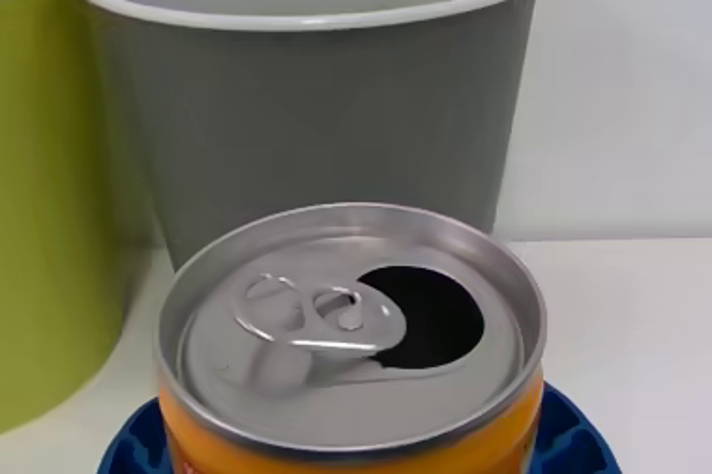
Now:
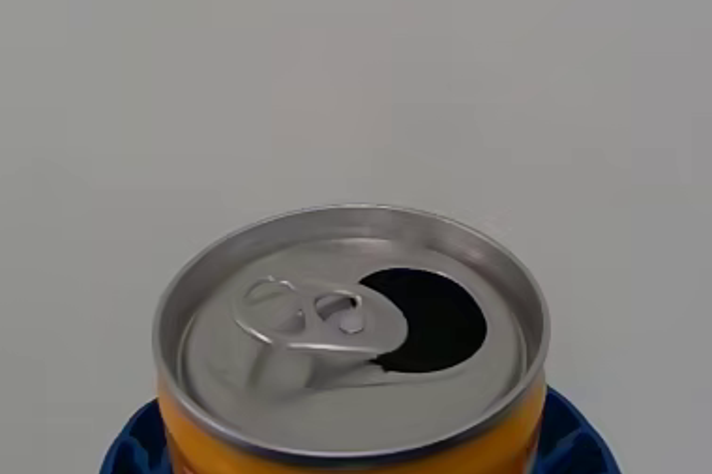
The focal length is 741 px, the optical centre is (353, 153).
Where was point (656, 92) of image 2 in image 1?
out of view
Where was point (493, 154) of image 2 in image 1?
out of view
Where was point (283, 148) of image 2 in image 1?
out of view
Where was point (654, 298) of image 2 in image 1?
out of view
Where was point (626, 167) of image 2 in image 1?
out of view
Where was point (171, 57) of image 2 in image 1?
out of view
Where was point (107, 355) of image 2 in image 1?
out of view
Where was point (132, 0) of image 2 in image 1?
out of view
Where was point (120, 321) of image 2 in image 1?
out of view
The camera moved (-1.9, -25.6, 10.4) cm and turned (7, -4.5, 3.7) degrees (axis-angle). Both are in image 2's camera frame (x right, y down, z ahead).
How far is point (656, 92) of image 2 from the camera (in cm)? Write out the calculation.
Same point in image 1: out of view, so can't triangulate
Estimated depth ≈ 25.9 cm
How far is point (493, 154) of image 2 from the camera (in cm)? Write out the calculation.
Same point in image 1: out of view, so can't triangulate
Estimated depth ≈ 27.0 cm
